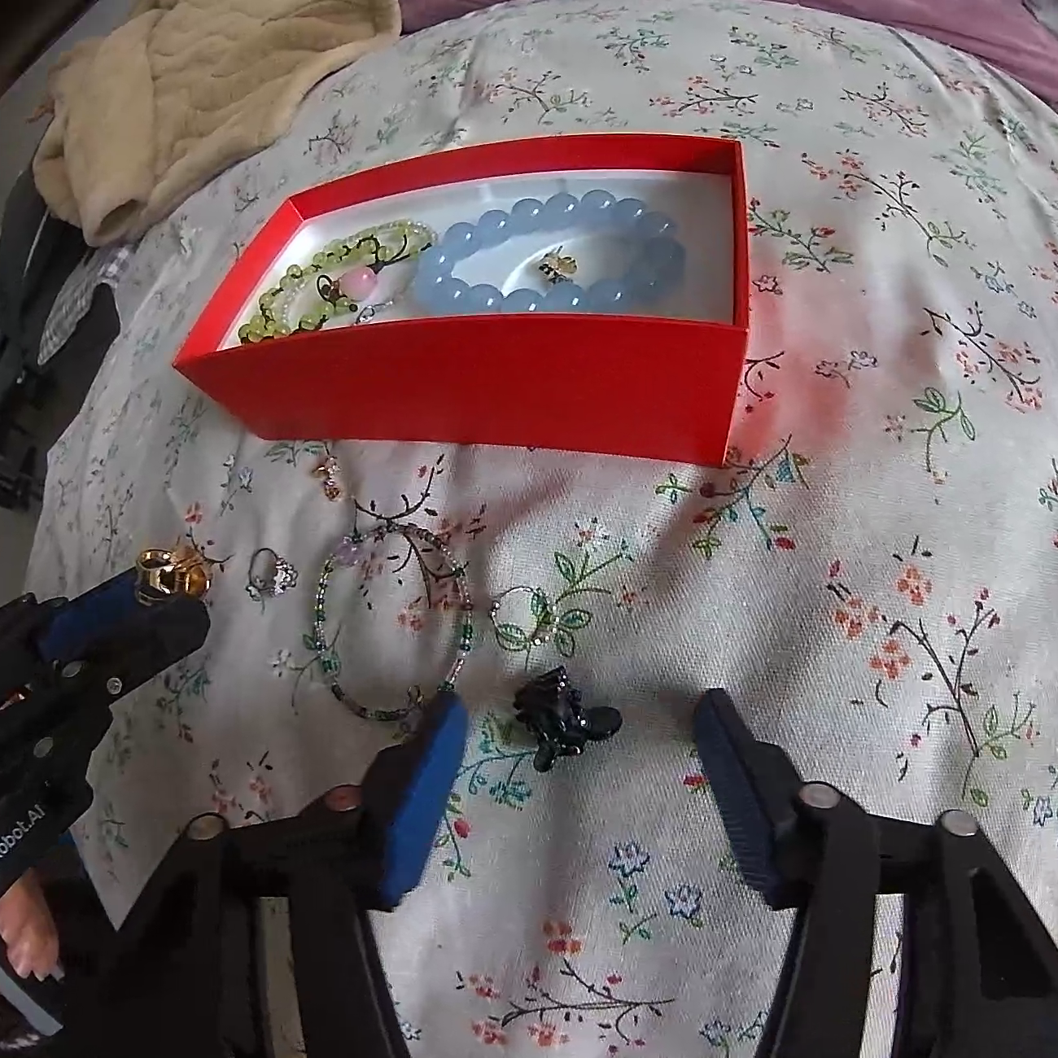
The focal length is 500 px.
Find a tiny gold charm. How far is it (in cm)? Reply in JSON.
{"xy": [329, 477], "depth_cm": 16.3}
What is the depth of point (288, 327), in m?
0.13
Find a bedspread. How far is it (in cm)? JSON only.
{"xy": [946, 487], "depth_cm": 11.7}
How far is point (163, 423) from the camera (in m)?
0.20
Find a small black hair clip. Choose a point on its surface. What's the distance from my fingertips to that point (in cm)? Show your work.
Where the fingertips would meet: at (586, 710), depth: about 12.9 cm
Small black hair clip: at (565, 717), depth: about 11.9 cm
Forward = object depth - fingertip depth = 11.9 - 12.9 = -1.0 cm
Right of the fingertips: about -0.5 cm
Down from the fingertips: about -0.1 cm
Straight-line distance = sqrt(forward^2 + right^2 + down^2) = sqrt((-1.0)^2 + (-0.5)^2 + (-0.1)^2) = 1.1 cm
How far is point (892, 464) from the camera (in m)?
0.12
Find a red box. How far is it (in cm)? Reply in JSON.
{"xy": [498, 391], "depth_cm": 12.2}
